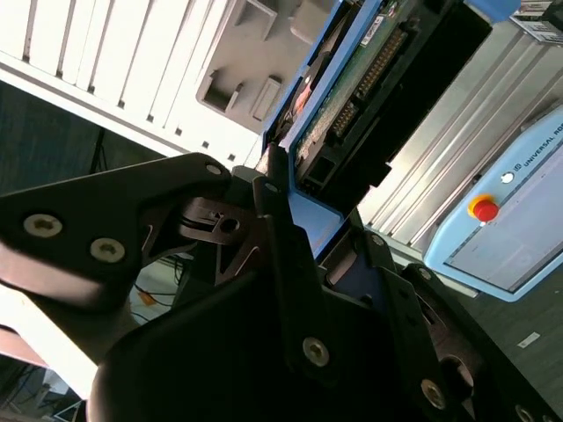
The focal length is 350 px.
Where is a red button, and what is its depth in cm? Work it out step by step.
Position in the image: (486, 210)
Opposite edges: (477, 202), (493, 218)
Size in the image = sqrt((493 - 477)^2 + (218 - 202)^2) = 23 px
Real size: about 2.9 cm
Depth = focal length * real size / size in the image = 350 * 2.9 / 23 = 44.1 cm
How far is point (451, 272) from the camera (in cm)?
54.5
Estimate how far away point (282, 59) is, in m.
0.417
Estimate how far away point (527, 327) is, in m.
1.846
